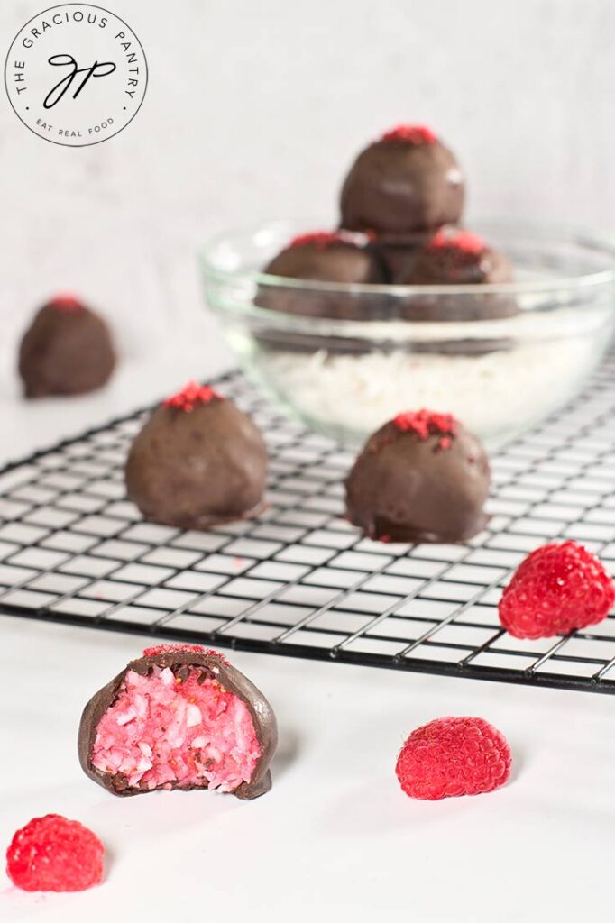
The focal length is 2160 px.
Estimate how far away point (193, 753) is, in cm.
41.0
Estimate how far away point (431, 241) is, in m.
0.581
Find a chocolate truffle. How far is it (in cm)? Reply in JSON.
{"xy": [178, 727], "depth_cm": 41.0}
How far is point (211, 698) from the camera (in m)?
0.410
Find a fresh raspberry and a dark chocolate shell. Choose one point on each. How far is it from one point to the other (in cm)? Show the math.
Fresh raspberry: pixel (454, 759), depth: about 40.5 cm
Dark chocolate shell: pixel (176, 663), depth: about 40.9 cm
Gap across the image: about 5.5 cm
Depth gap = 40.9 - 40.5 = 0.4 cm
Straight-line distance = sqrt(gap across the image^2 + depth gap^2) = sqrt(5.5^2 + 0.4^2) = 5.5 cm
